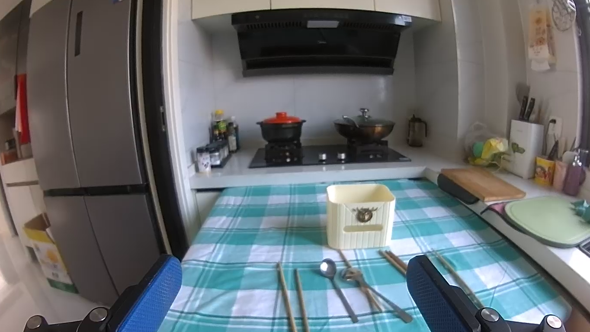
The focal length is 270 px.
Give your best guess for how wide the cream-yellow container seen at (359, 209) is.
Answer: 16.2 centimeters or so.
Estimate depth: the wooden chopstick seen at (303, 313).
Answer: The wooden chopstick seen at (303, 313) sits about 43.7 centimeters away.
